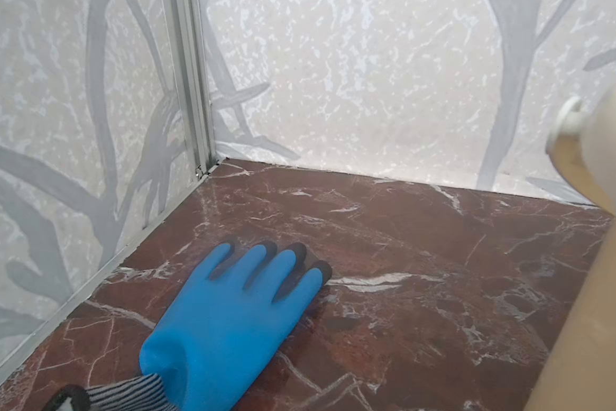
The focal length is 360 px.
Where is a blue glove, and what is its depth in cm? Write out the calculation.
Pixel: (232, 316)
Edge pixels: (175, 299), (266, 364)
Apparent span = sqrt((266 - 175)^2 + (364 - 299)^2) = 112 px
True span ≈ 7.6 cm
Depth = focal length * true span / apparent span = 360 * 7.6 / 112 = 24.4 cm
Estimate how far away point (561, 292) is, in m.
0.288
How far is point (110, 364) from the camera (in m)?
0.246
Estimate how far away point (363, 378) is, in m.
0.232
